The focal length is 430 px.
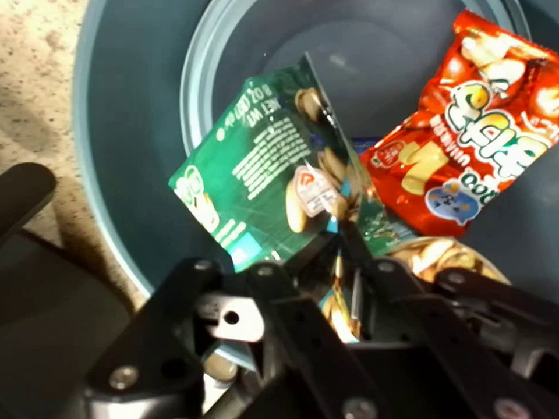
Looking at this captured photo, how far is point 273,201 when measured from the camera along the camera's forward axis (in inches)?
6.87

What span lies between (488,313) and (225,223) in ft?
0.34

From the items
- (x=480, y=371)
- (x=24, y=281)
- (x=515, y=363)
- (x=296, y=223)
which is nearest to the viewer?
(x=480, y=371)

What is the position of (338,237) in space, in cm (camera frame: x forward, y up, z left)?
(16.1, -1.0, -2.2)

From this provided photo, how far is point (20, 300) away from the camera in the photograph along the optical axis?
28.2 cm

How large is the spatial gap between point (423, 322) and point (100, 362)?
2.76 inches

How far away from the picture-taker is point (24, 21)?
296 mm

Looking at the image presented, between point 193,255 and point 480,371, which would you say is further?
point 193,255

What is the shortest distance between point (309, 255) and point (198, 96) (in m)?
0.17

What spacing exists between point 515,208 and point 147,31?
24.9 centimetres

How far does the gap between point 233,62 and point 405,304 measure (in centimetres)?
21.1

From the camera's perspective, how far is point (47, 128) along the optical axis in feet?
1.06

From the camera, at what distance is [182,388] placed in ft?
0.28

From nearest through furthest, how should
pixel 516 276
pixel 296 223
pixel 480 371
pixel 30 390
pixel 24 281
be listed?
1. pixel 480 371
2. pixel 296 223
3. pixel 30 390
4. pixel 516 276
5. pixel 24 281

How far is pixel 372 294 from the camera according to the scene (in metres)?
0.13

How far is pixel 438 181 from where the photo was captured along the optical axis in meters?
0.28

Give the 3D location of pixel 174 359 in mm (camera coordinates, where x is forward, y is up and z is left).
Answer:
(89, -32, 22)

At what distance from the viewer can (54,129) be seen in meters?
0.32

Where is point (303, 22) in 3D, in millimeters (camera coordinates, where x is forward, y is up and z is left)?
(273, 119, -15)

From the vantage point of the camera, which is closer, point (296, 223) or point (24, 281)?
point (296, 223)

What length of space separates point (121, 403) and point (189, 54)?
8.88 inches

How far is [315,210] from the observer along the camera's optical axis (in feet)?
0.56

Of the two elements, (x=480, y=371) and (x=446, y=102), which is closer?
(x=480, y=371)
